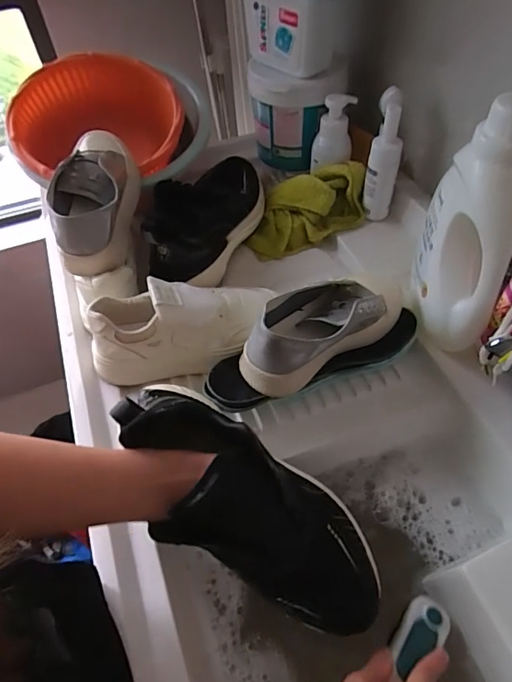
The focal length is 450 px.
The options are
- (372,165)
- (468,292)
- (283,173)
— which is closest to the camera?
(468,292)

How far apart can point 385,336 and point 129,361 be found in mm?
335

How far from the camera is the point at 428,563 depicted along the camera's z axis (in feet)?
1.653

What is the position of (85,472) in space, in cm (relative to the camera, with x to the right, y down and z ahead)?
(-14.5, 11.2, 38.0)

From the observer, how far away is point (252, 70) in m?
0.790

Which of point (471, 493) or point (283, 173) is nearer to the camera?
point (471, 493)

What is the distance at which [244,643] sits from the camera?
18.62 inches

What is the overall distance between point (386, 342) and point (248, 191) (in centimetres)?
35.7

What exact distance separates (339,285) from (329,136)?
31.9 cm

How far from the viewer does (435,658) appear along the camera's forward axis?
40.7 centimetres

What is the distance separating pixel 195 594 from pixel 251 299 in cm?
35.5

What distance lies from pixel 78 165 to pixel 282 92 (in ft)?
1.178

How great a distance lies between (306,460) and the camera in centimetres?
54.1

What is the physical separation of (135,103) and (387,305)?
0.601 meters

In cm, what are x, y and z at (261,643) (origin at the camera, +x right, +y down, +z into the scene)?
(0.6, 32.1, 47.4)

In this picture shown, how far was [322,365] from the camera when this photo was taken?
544 mm

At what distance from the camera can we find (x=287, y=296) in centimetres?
54.2

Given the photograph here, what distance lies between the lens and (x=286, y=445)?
1.781 feet

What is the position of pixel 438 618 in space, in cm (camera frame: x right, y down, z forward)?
(18.0, 27.3, 44.1)

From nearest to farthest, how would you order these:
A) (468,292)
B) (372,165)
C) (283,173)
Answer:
(468,292) < (372,165) < (283,173)

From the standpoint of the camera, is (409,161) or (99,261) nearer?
(99,261)

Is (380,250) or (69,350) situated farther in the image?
(380,250)

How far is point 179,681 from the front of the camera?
39.0 cm
